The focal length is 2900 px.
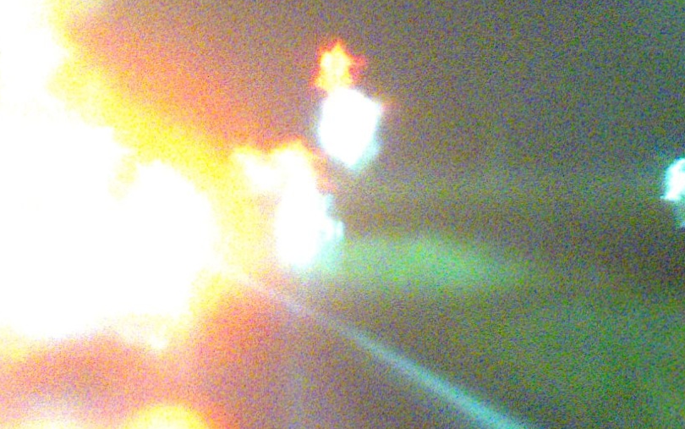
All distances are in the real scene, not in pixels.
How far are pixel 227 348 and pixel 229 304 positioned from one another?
10.2 inches

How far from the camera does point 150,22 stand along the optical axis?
2668 inches

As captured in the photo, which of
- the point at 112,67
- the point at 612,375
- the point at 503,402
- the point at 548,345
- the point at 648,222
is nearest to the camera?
the point at 503,402

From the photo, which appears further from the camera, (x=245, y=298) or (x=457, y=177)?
(x=457, y=177)

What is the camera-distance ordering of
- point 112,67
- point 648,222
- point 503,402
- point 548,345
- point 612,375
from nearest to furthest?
1. point 503,402
2. point 612,375
3. point 548,345
4. point 112,67
5. point 648,222

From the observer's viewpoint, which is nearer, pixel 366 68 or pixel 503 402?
pixel 503 402

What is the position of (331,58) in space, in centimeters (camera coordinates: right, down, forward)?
(-26, -376, 7039)

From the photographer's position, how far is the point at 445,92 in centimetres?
6996

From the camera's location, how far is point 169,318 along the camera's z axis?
653 inches

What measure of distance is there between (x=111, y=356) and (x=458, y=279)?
1503 centimetres

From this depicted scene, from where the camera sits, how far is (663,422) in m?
15.8

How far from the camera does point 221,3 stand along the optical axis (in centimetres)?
6805

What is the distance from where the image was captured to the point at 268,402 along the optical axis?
1645 cm

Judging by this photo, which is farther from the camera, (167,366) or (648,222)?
(648,222)

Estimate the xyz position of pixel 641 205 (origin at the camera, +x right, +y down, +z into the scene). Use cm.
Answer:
(751, -23, 7299)

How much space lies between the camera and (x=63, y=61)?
222 feet

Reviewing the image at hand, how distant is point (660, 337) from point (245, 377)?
600cm

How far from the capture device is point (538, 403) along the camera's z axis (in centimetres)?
1729

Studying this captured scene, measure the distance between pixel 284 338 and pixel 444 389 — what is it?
132cm

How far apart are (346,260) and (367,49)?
37.1m

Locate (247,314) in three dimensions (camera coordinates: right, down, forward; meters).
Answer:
(-0.54, 0.56, 16.55)

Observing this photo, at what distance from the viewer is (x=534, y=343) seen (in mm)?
21450

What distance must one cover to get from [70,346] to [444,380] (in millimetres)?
2427
